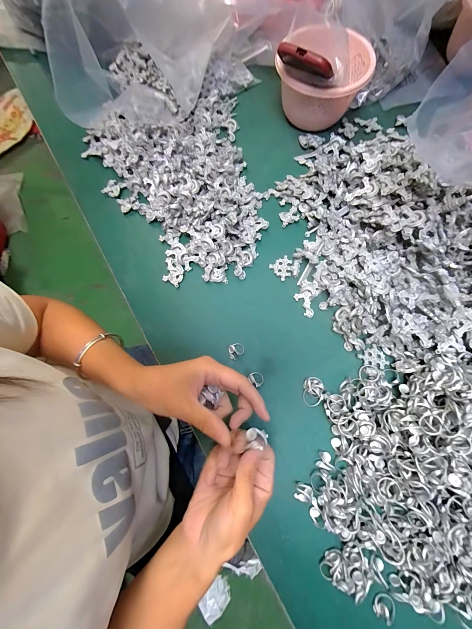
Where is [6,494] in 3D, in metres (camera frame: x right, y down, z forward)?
(-0.160, 0.126, 0.178)

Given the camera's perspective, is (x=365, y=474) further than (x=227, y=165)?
No

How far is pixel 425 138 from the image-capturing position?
390 mm

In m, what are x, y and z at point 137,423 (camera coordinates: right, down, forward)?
(-0.118, 0.130, 0.304)

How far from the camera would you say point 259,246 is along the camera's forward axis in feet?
1.328

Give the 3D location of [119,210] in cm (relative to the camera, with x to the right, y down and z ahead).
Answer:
(-19.6, -17.5, 42.9)

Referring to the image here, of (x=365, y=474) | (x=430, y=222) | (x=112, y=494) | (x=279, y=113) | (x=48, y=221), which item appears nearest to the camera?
(x=112, y=494)

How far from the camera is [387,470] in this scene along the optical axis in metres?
0.296

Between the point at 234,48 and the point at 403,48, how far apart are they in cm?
31.6

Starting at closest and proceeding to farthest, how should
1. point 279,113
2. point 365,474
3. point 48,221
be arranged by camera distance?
point 365,474 < point 279,113 < point 48,221

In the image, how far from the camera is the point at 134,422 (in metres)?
0.301

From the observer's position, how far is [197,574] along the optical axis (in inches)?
8.77

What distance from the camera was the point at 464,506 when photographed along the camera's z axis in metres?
0.273

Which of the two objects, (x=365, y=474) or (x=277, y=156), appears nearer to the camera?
(x=365, y=474)

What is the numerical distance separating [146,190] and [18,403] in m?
0.356

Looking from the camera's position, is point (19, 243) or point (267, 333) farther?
point (19, 243)

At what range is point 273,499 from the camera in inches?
12.05

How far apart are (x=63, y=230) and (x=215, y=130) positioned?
3.913 ft

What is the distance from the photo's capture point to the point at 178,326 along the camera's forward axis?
0.381 m

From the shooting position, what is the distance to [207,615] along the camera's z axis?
2.129ft

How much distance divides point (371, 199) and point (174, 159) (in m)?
0.309

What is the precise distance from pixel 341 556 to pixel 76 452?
298 mm

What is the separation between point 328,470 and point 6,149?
217.8cm
